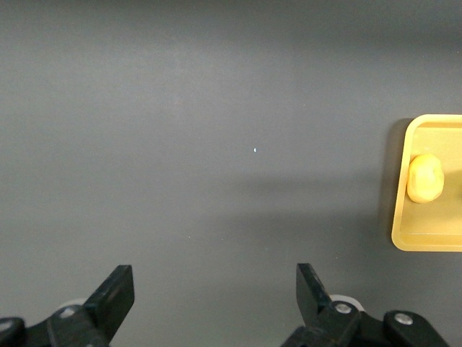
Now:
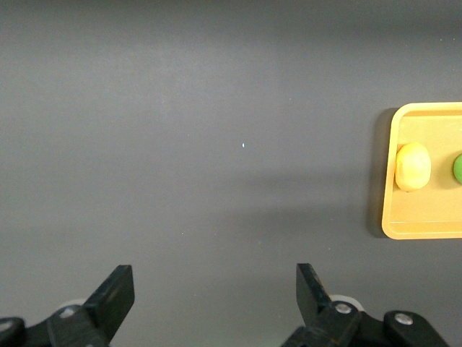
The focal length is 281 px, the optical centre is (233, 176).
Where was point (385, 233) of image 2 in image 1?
[394, 243]
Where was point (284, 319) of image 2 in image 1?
[288, 327]
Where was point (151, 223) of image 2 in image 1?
[158, 225]
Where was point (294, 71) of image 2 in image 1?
[309, 78]
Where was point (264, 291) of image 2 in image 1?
[269, 299]
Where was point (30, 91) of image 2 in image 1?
[42, 87]
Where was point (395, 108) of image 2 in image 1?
[410, 119]
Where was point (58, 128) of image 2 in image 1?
[68, 125]
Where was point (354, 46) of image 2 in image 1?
[371, 55]
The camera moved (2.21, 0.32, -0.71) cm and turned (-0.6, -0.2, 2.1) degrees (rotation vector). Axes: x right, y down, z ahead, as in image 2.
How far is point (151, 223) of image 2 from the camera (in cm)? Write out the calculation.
Match in image 1: (158, 225)
Lens distortion: small
Corrected for the turn = (158, 225) rotated by (0.6, 0.2, -2.1) degrees = (161, 225)
Shift in x = 161 − 151 = 10 px
Pixels from centre = 161 − 233 = -72 px
Depth = (focal length × move right − pixels from centre × move ahead) ÷ shift = (281 × 2.21 − (-72) × (-0.71)) ÷ 10 = (621.01 − 51.12) ÷ 10 = 569.89 ÷ 10 = 57.0 cm
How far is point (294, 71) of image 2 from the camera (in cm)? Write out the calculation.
Match in image 1: (309, 78)
Lens distortion: small
Corrected for the turn = (309, 78) rotated by (0.6, 0.2, -2.1) degrees = (307, 72)
Shift in x = 307 − 294 = 13 px
Pixels from centre = 307 − 233 = 74 px
Depth = (focal length × move right − pixels from centre × move ahead) ÷ shift = (281 × 2.21 − 74 × (-0.71)) ÷ 13 = (621.01 − (-52.54)) ÷ 13 = 673.55 ÷ 13 = 51.8 cm
